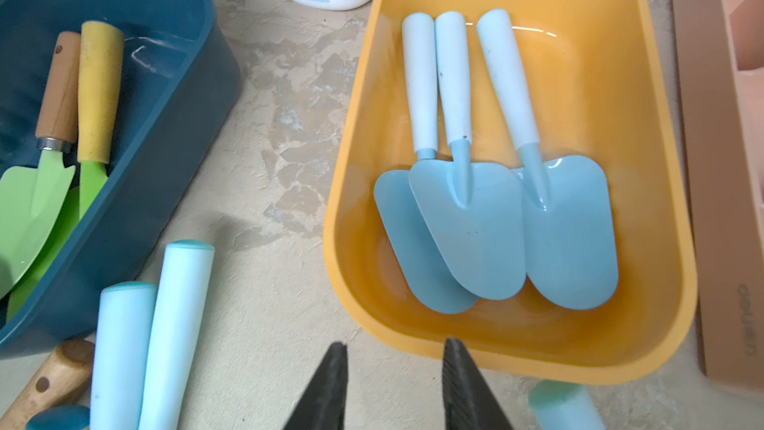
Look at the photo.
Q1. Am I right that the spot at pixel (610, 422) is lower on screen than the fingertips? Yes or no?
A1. yes

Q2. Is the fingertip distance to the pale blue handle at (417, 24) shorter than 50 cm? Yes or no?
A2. yes

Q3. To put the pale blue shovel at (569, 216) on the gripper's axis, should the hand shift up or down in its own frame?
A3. down

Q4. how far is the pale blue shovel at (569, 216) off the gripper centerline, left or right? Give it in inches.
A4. 4.1 in to the right

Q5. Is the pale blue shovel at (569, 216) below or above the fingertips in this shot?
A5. above

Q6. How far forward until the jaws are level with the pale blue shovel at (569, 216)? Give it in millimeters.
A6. 107 mm

